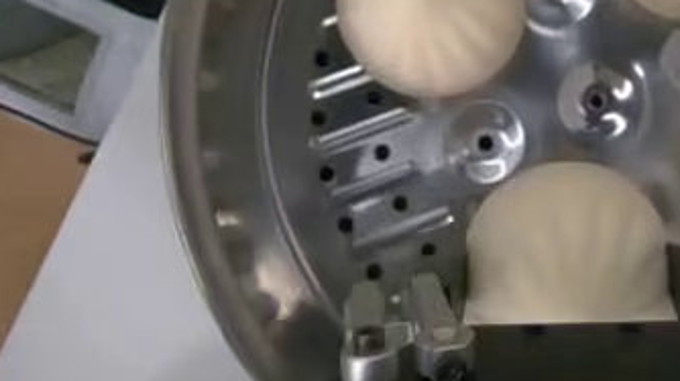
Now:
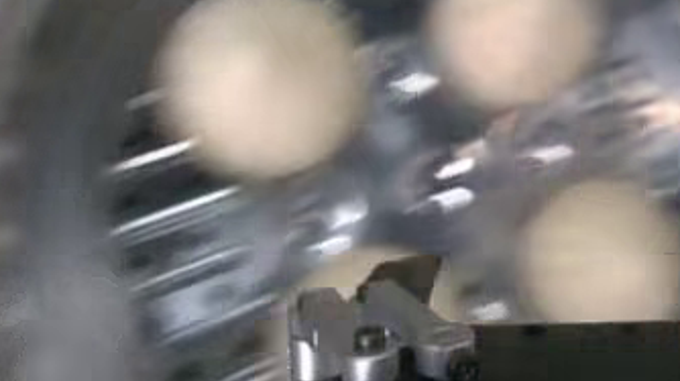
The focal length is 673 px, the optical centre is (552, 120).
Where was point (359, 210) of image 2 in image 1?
[523, 132]
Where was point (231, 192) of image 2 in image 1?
[408, 108]
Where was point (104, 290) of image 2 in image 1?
[309, 193]
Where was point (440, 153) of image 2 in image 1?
[612, 71]
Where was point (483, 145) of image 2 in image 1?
[659, 62]
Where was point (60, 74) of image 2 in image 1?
[258, 2]
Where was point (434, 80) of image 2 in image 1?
out of view
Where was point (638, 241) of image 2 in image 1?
out of view
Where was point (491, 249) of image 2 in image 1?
[660, 171]
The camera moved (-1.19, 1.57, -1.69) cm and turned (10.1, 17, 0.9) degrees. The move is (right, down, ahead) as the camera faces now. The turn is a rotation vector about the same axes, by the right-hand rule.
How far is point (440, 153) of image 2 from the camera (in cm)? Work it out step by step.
Same point in image 1: (612, 71)
Lens distortion: small
Without the rotation = (612, 71) rotated by (-10.1, -17, -0.9) degrees = (410, 192)
Parallax in y = 192 - 153 = 39 px
Pixels from centre = 192 - 120 = 72 px
Depth = (focal length × move down - pixels from centre × move ahead) / parallax = (673 × 1.57 - 72 × (-1.69)) / 39 = (1056.61 - (-121.68)) / 39 = 1178.29 / 39 = 30.2 cm
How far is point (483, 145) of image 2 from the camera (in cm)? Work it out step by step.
Same point in image 1: (659, 62)
Lens distortion: small
Without the rotation = (659, 62) rotated by (-10.1, -17, -0.9) degrees = (457, 182)
Parallax in y = 182 - 145 = 37 px
Pixels from centre = 182 - 120 = 62 px
Depth = (focal length × move down - pixels from centre × move ahead) / parallax = (673 × 1.57 - 62 × (-1.69)) / 37 = (1056.61 - (-104.78)) / 37 = 1161.39 / 37 = 31.4 cm
